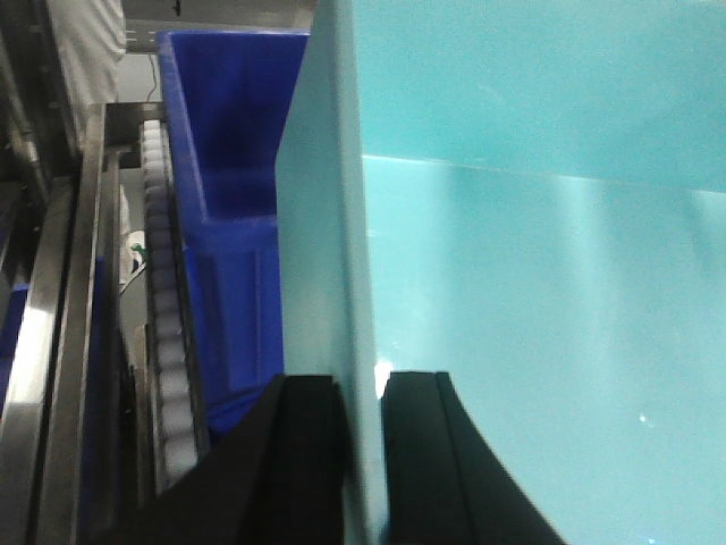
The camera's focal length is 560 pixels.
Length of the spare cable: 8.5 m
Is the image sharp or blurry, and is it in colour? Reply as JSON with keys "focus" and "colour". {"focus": "blurry", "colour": true}
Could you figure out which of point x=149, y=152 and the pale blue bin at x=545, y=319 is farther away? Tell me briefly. Comparing the pale blue bin at x=545, y=319 and point x=149, y=152, the more distant object is point x=149, y=152.
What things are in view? A pale turquoise bin, a dark blue bin, metal rails, a grey strip beside them and black gripper fingers are in view.
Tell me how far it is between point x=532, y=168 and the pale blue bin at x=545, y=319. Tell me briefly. The distance separating point x=532, y=168 and the pale blue bin at x=545, y=319 is roughly 3.0 inches.
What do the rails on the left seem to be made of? Shiny metal
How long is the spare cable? The spare cable is 8.5 m long.
